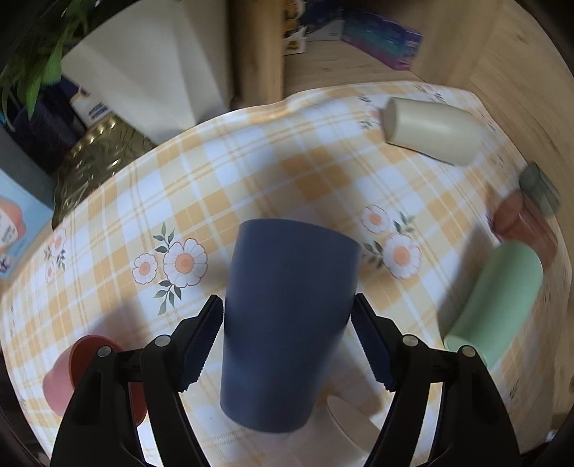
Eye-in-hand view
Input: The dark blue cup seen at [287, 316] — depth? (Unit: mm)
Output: roughly 85 millimetres
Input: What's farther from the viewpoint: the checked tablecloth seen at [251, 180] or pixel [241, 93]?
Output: pixel [241, 93]
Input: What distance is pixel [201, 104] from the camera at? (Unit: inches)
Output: roughly 7.1 inches
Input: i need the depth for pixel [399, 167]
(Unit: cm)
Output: roughly 19.6 centimetres
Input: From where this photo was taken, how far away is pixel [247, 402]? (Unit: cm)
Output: roughly 8.1 centimetres
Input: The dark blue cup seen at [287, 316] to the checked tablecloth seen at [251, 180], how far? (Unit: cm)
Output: roughly 12.9 centimetres
